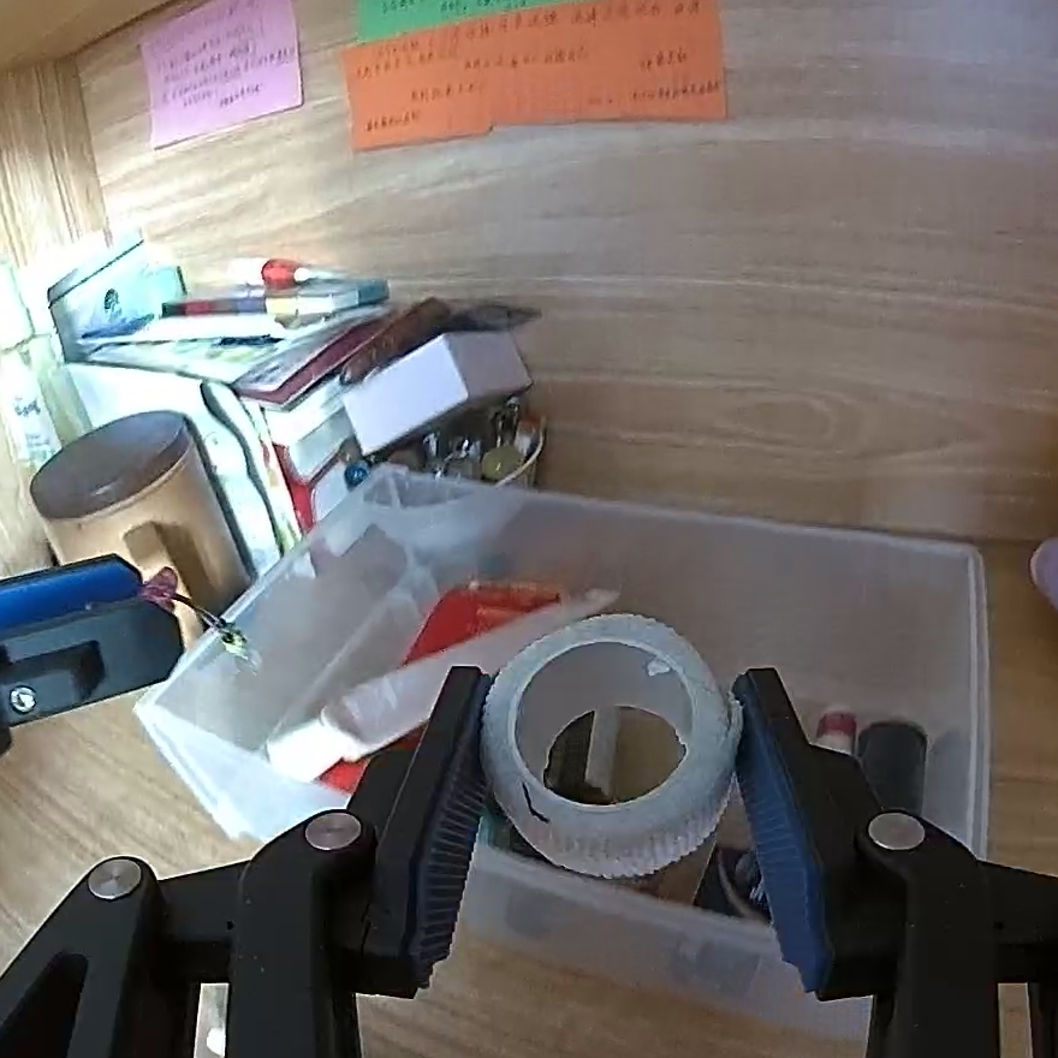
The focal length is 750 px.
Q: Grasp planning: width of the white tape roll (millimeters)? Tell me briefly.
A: Around 36 mm, I'd say.
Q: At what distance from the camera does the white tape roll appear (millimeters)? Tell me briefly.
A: Looks like 115 mm.
